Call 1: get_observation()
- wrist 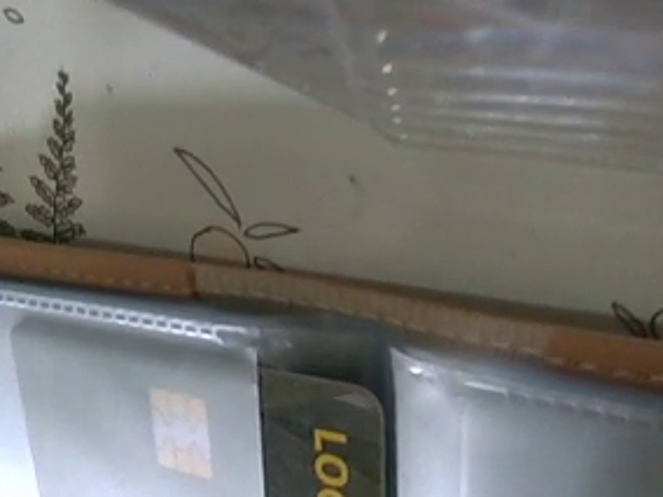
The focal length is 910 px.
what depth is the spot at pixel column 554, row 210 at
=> Approximately 9.0 cm.
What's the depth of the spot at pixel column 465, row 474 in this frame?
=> 9.6 cm from the camera.
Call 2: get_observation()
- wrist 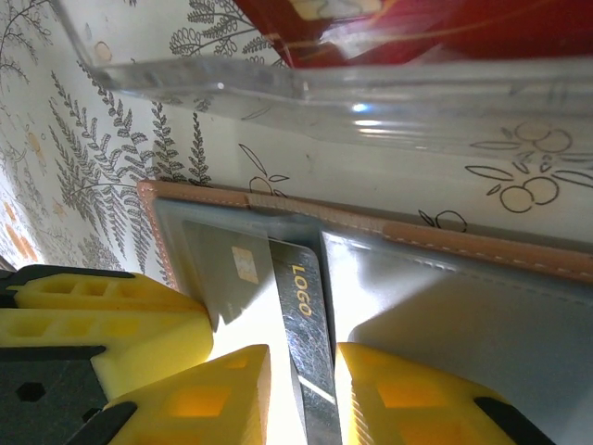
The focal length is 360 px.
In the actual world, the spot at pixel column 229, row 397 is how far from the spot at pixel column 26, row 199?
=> Around 29.0 cm, point to point.
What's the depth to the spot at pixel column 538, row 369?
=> The depth is 7.0 cm.
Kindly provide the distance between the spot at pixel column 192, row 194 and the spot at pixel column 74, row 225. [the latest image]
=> Close to 14.7 cm.
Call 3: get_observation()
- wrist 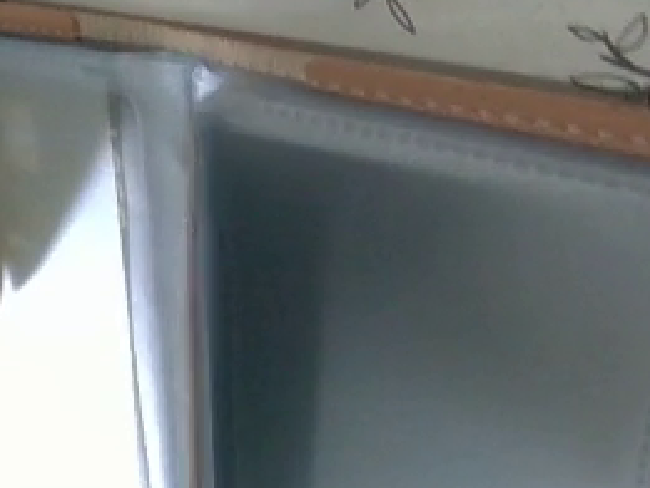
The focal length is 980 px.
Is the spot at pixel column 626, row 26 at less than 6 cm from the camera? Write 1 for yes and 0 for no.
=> 0
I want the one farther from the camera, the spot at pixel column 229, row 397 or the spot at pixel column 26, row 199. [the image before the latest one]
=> The spot at pixel column 26, row 199 is deeper.
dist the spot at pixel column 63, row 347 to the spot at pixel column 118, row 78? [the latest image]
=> Just about 5.6 cm.
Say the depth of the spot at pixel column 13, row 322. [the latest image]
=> About 17.4 cm.
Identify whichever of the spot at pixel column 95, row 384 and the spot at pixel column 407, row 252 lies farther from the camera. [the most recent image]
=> The spot at pixel column 95, row 384 is the farther one.
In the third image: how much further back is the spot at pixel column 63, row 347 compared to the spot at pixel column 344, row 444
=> Depth difference is 3.6 cm.
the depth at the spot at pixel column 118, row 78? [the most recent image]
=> I'd estimate 13.5 cm.
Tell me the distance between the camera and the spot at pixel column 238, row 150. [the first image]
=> The spot at pixel column 238, row 150 sits about 10.5 cm away.
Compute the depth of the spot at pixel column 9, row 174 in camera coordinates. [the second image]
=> The spot at pixel column 9, row 174 sits about 27.4 cm away.
